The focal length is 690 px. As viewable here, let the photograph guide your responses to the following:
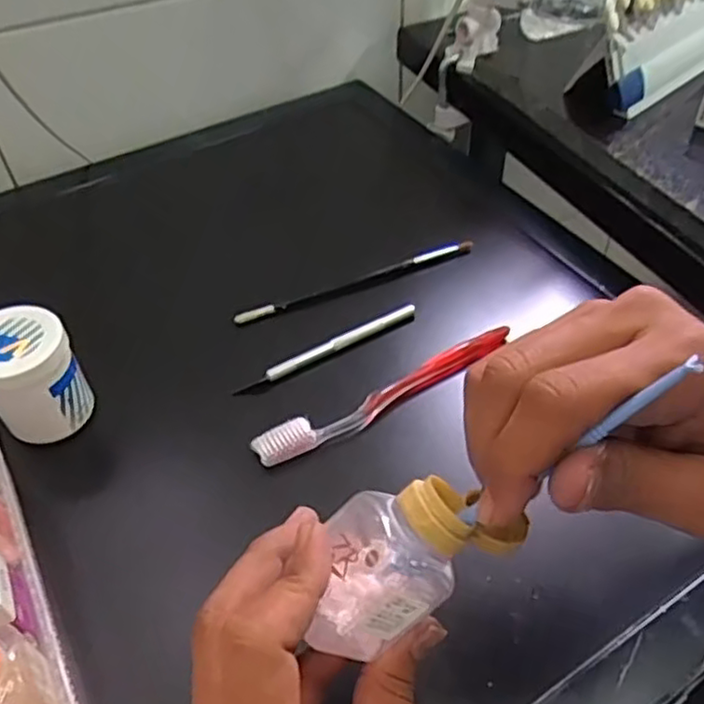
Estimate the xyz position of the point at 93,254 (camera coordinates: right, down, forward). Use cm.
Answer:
(-22.6, -8.4, 61.8)

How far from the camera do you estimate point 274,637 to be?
0.212 m

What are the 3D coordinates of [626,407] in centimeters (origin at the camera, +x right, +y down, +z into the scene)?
(8.3, 1.7, 20.4)

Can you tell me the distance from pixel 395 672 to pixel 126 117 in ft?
2.225

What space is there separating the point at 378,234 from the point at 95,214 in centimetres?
24.3

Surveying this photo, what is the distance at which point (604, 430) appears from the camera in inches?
8.22

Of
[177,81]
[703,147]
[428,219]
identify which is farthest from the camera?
[177,81]

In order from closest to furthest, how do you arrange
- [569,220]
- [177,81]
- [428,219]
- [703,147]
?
[703,147] < [569,220] < [428,219] < [177,81]

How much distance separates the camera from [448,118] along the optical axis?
2.121 feet

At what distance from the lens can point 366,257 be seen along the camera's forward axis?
0.603 m

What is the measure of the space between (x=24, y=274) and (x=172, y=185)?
0.153 meters

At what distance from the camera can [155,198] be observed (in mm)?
601

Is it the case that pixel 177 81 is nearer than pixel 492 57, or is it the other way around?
pixel 492 57

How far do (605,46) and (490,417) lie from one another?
1.263ft

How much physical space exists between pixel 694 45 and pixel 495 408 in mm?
478

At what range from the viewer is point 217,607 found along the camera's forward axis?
0.784 feet

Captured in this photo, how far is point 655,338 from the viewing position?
215 mm

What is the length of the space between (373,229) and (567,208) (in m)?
0.165

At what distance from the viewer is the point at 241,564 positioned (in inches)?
9.94

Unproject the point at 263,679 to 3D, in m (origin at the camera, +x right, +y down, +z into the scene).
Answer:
(-0.027, 0.102, 0.207)

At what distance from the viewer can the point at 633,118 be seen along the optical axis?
52.1cm

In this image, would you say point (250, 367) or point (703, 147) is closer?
point (703, 147)

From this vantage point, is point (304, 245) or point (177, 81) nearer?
point (304, 245)
